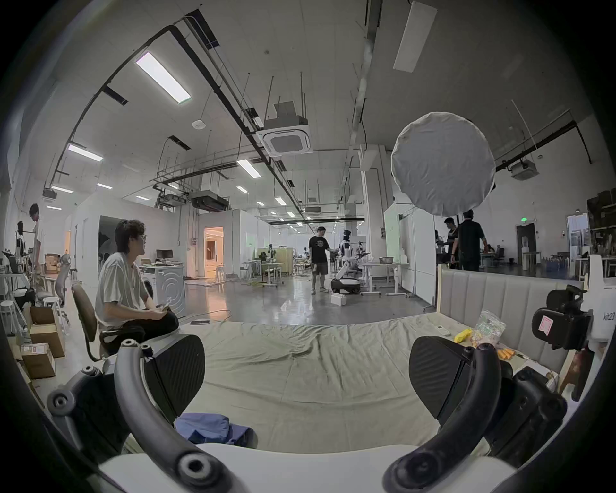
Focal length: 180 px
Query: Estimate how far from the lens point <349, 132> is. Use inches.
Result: about 218 inches
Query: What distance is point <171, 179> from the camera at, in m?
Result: about 5.07 meters
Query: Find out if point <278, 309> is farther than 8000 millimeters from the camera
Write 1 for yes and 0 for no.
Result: 0
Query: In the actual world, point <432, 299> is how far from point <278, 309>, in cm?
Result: about 278 centimeters
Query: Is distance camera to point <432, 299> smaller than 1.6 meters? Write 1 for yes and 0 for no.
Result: 0
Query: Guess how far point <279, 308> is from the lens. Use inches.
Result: about 134 inches
